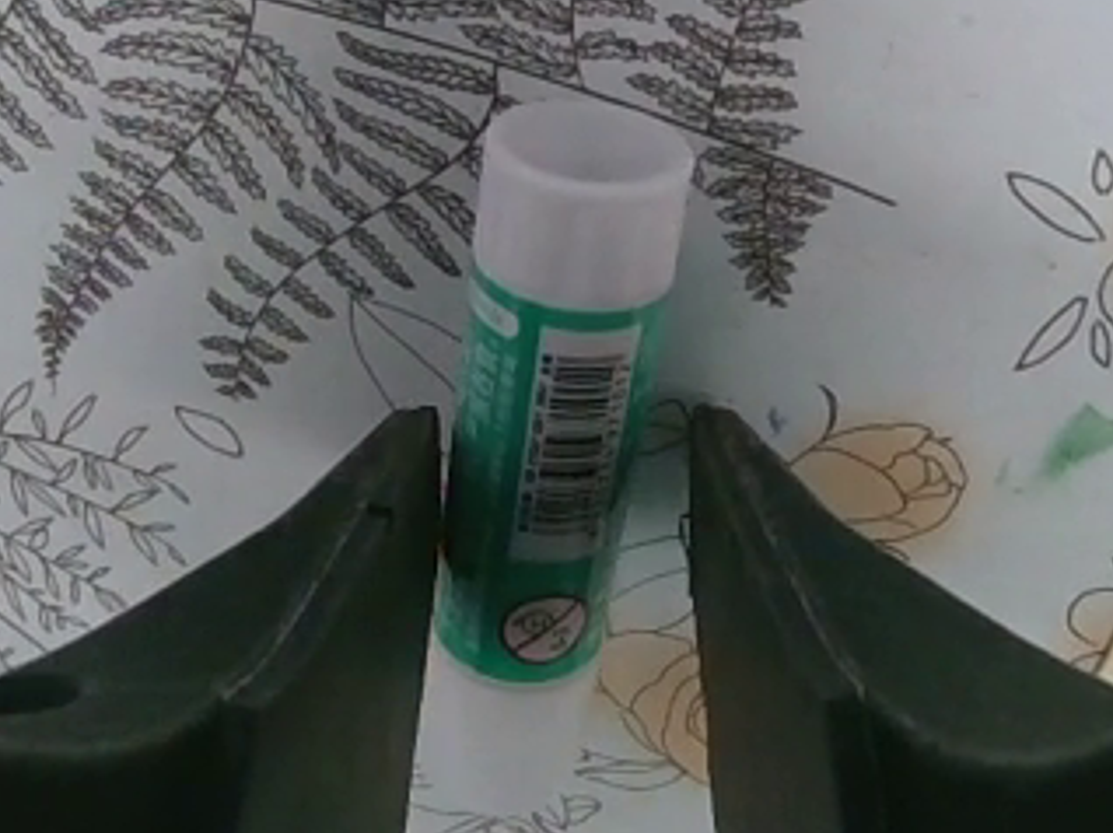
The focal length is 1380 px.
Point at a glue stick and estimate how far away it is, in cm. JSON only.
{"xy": [586, 183], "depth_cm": 12.4}
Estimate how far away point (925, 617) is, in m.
0.092
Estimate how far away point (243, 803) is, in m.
0.063
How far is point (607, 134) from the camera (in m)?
0.132
